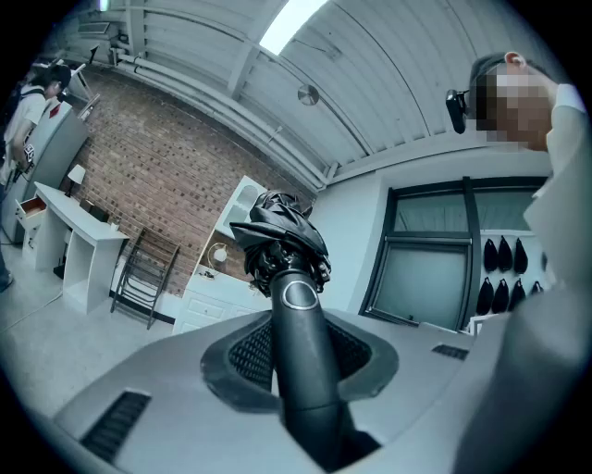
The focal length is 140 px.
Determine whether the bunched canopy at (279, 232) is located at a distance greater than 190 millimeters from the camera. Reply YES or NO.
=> NO
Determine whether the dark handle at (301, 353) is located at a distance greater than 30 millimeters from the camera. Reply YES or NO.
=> YES
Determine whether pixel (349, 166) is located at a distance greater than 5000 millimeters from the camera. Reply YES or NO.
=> NO
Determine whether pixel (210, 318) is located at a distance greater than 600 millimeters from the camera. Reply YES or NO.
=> YES
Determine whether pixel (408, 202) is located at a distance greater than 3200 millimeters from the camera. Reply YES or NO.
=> NO
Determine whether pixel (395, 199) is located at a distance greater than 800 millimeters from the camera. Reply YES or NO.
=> YES
